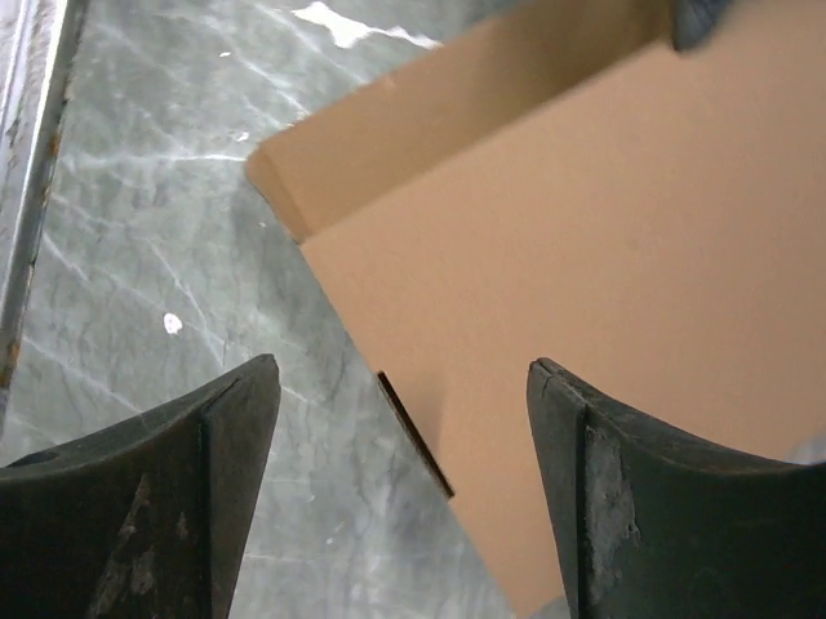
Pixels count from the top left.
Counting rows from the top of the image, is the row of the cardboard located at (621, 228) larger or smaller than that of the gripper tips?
smaller

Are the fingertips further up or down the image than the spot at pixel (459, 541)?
up

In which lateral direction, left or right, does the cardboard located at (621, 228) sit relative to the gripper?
right

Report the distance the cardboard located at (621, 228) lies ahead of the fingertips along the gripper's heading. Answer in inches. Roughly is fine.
about 3 inches

